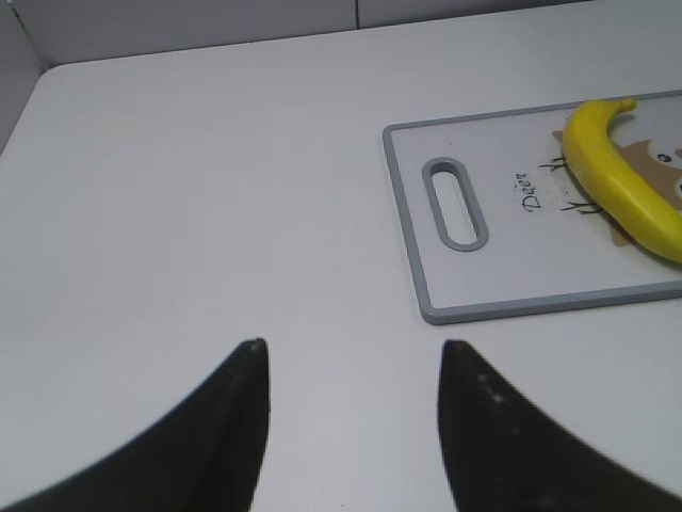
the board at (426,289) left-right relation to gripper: Right
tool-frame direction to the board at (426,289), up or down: Down
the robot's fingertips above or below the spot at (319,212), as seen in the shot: Below
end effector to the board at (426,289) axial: 25.6 centimeters
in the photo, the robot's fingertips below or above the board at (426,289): Below
